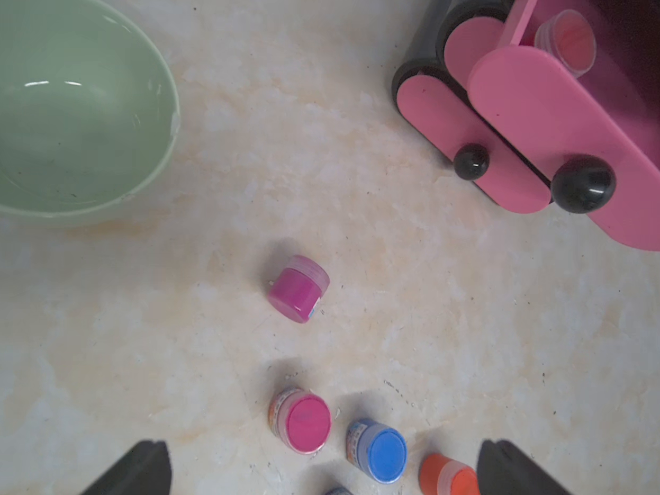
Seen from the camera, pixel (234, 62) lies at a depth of 11 inches.
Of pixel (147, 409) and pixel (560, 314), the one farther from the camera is pixel (560, 314).
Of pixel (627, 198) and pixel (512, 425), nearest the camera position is pixel (627, 198).
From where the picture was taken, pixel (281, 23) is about 12 inches away.
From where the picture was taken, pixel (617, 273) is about 19 inches away.
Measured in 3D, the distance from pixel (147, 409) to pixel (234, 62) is 9 inches.
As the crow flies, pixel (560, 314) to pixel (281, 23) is 16 inches.
